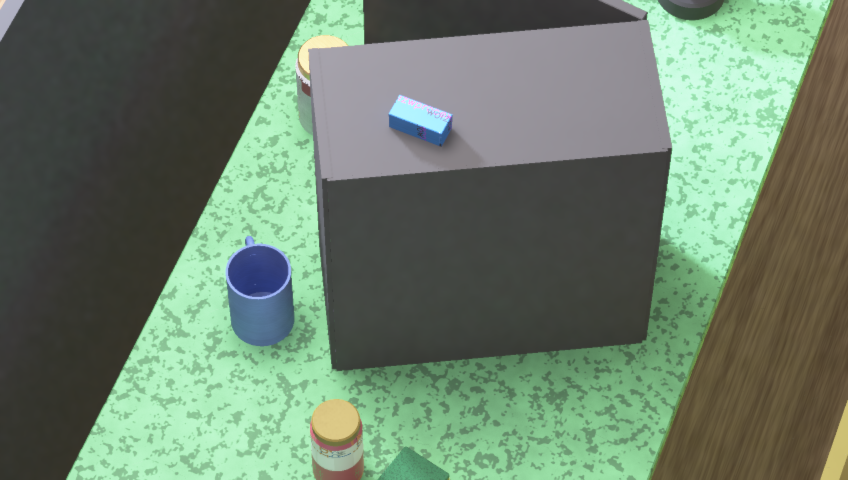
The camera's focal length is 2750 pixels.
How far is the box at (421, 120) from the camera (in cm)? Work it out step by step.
True size ≈ 7.0 cm
Endpoints: (391, 110), (449, 131)
Size in the image = √((449 - 391)² + (131 - 110)²) = 62 px
Distance from the camera = focal length · true size / size in the image = 2750 · 7.0 / 62 = 310.5 cm
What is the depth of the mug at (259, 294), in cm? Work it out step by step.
True size ≈ 13.0 cm
Endpoints: (256, 244), (263, 345)
Size in the image = √((263 - 256)² + (345 - 244)²) = 101 px
Distance from the camera = focal length · true size / size in the image = 2750 · 13.0 / 101 = 354.0 cm
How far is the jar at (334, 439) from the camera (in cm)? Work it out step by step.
True size ≈ 6.1 cm
Endpoints: (310, 439), (362, 439)
Size in the image = 362 - 310 = 52 px
Distance from the camera = focal length · true size / size in the image = 2750 · 6.1 / 52 = 322.6 cm
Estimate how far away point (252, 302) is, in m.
3.361
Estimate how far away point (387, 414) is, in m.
3.396
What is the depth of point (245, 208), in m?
3.560
